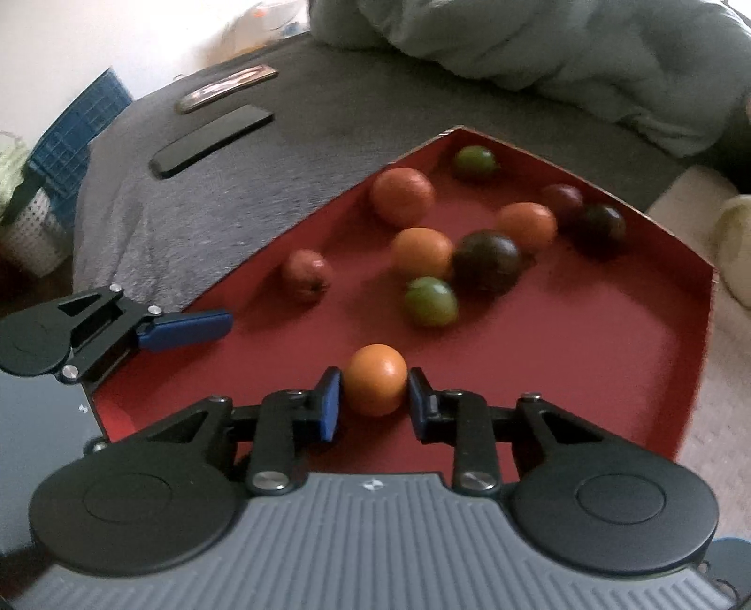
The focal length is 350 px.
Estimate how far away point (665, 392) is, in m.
0.147
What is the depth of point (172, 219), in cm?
26.9
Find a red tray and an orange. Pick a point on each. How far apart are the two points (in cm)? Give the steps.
Red tray: pixel (611, 339), depth: about 17.4 cm
Orange: pixel (374, 380), depth: about 13.1 cm
Gap across the image: about 14.2 cm
Depth gap = 17.4 - 13.1 = 4.3 cm
Distance = sqrt(gap across the image^2 + depth gap^2) = sqrt(14.2^2 + 4.3^2) = 14.8 cm
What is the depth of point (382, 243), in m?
0.233
